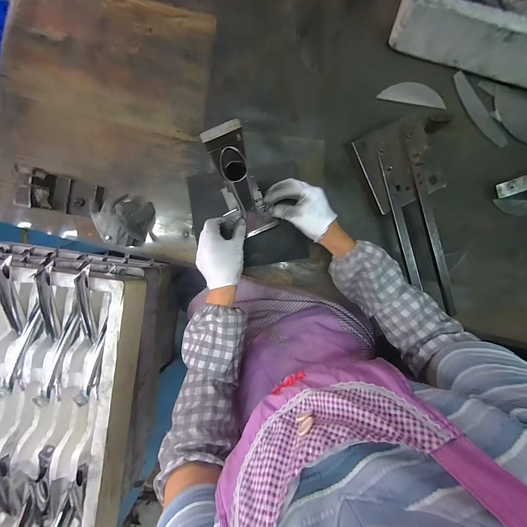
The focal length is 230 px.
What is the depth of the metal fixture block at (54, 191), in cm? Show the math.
Edges: (17, 185), (104, 200)
Physical span ≈ 15.2 cm
Span in pixels = √((104 − 17)² + (200 − 185)²) = 88 px
Depth = focal length × physical span ÷ span in pixels = 230 × 15.2 ÷ 88 = 39.7 cm
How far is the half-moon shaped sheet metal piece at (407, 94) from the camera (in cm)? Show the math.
Edges: (376, 95), (446, 106)
Physical span ≈ 12.5 cm
Span in pixels = √((446 − 376)² + (106 − 95)²) = 71 px
Depth = focal length × physical span ÷ span in pixels = 230 × 12.5 ÷ 71 = 40.5 cm
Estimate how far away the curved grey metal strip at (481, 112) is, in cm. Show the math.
Edges: (453, 75), (503, 147)
Physical span ≈ 15.7 cm
Span in pixels = √((503 − 453)² + (147 − 75)²) = 88 px
Depth = focal length × physical span ÷ span in pixels = 230 × 15.7 ÷ 88 = 41.0 cm
